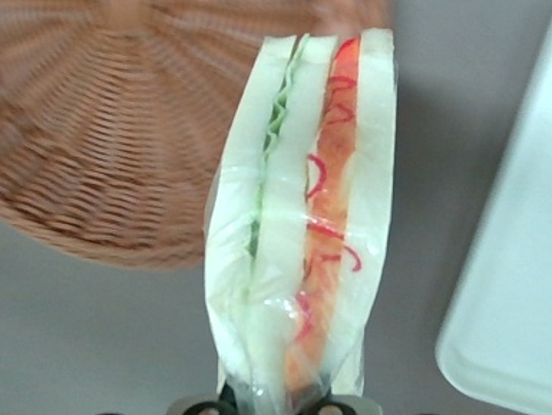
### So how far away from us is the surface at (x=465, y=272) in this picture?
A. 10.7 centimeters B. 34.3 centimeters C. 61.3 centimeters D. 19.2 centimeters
B.

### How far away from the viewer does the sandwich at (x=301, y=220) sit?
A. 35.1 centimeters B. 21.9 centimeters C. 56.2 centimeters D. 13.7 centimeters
D.

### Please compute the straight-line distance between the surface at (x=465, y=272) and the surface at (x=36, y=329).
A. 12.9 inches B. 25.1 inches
A.

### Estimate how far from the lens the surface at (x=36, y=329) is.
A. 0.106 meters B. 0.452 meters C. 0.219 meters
B.

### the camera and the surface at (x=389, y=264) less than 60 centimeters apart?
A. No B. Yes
B.

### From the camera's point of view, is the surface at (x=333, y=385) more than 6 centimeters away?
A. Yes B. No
A.

